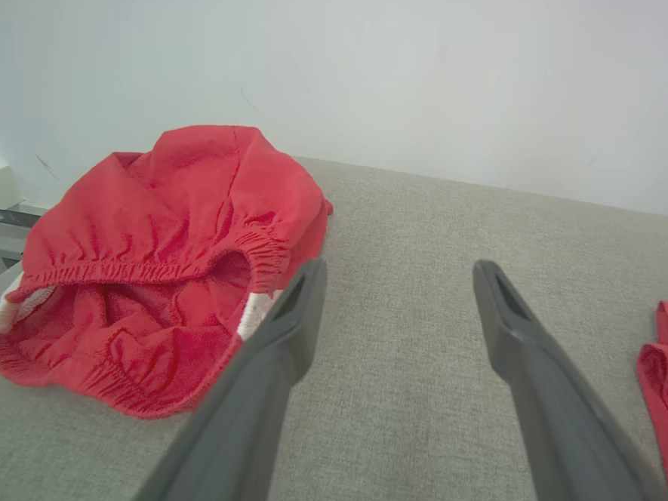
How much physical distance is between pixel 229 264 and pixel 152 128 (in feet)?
1.987

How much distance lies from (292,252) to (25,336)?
162mm

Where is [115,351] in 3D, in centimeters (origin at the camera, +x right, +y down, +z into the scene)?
(-10.1, 4.8, 18.1)

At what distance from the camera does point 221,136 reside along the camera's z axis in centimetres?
30.2

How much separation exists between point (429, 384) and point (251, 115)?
583 mm

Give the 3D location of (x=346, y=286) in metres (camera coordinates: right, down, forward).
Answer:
(0.009, 0.025, 0.257)

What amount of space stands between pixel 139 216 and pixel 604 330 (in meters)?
0.317

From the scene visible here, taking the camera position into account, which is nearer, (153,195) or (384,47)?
(153,195)

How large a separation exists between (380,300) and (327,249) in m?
0.070

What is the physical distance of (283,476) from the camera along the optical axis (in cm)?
16.6

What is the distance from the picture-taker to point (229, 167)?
0.950 feet

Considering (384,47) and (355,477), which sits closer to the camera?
(355,477)

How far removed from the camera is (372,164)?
640mm

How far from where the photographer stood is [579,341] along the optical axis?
0.209 meters

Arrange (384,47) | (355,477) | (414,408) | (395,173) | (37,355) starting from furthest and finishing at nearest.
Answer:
(384,47) > (395,173) > (37,355) > (414,408) > (355,477)

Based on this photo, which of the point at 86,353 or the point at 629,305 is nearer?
the point at 86,353

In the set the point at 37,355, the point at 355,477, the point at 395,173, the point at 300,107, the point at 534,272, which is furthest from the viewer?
the point at 300,107

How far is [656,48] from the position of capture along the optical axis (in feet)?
1.444

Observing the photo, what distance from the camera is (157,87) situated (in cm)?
66.3

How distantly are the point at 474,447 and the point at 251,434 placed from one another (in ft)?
0.483

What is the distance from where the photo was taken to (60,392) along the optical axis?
202 mm

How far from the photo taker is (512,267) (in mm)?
269

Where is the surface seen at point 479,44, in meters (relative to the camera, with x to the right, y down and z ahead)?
(0.210, -0.300, 0.504)
